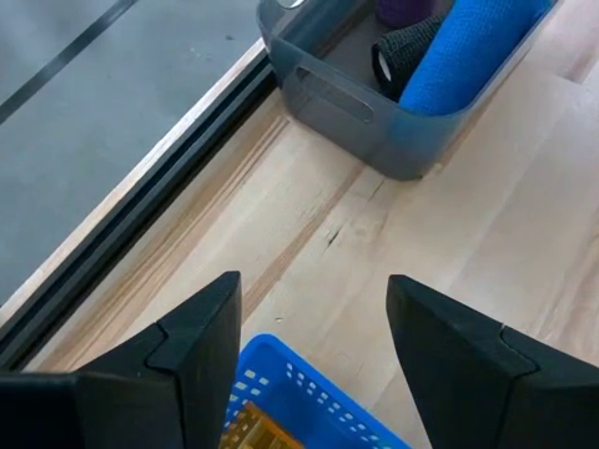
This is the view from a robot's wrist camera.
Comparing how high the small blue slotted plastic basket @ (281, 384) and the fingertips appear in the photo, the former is lower.
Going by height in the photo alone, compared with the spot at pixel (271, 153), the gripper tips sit lower.
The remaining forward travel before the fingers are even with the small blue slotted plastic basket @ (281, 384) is 8.3 centimetres.
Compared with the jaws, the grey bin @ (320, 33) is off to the right.
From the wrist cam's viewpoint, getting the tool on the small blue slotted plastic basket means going down.
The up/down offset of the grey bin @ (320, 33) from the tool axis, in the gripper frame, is 9.2 centimetres up.
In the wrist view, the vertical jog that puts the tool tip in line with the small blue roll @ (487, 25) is 8.7 centimetres up.
